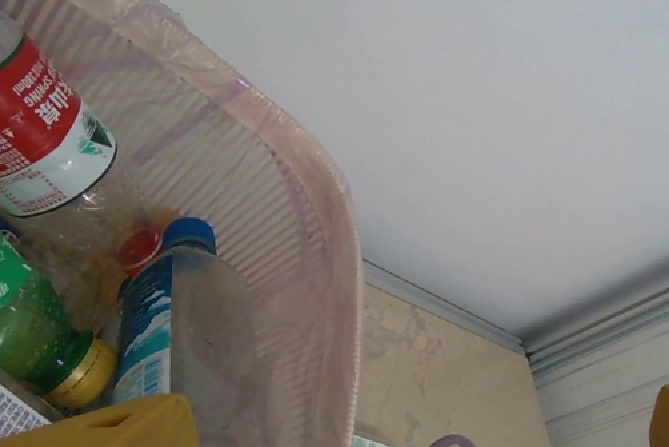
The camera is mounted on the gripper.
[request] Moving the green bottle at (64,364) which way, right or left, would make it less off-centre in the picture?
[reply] Right
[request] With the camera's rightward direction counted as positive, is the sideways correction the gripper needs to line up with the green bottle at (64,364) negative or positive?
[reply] Negative
